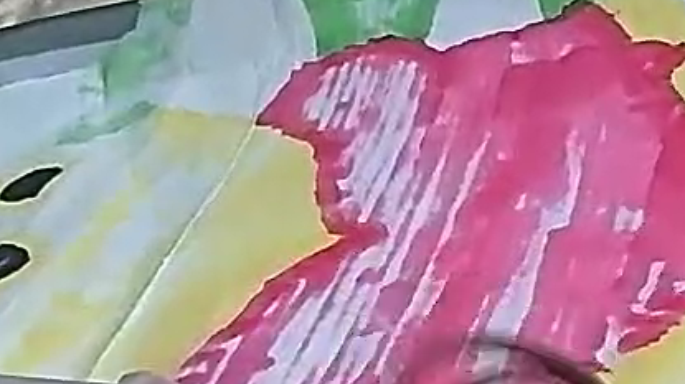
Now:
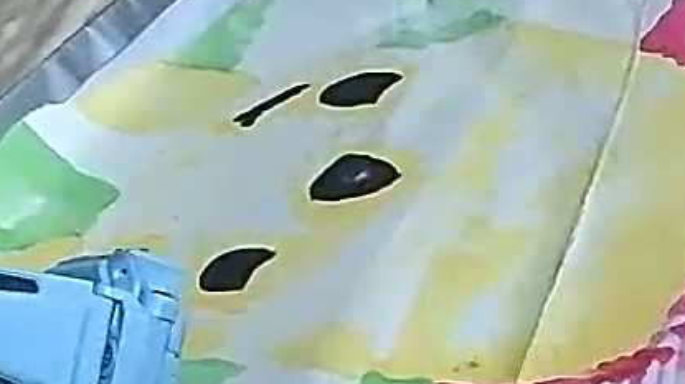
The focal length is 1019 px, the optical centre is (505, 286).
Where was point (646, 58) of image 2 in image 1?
[258, 131]
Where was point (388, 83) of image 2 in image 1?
[51, 177]
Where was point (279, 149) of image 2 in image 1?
out of view
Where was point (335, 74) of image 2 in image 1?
[17, 172]
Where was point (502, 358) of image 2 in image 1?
out of view
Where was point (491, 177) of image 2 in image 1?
[96, 256]
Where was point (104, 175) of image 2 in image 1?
out of view
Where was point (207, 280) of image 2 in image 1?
out of view
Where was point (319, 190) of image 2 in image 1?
out of view
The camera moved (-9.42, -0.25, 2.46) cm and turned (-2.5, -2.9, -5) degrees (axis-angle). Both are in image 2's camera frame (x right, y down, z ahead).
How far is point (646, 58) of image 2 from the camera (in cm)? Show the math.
Match in image 1: (258, 131)
Lens distortion: too large to triangulate
Depth by eye ~ 27.6 cm
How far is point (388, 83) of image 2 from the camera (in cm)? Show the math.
Match in image 1: (51, 177)
Lens distortion: too large to triangulate
Depth by eye ~ 28.6 cm
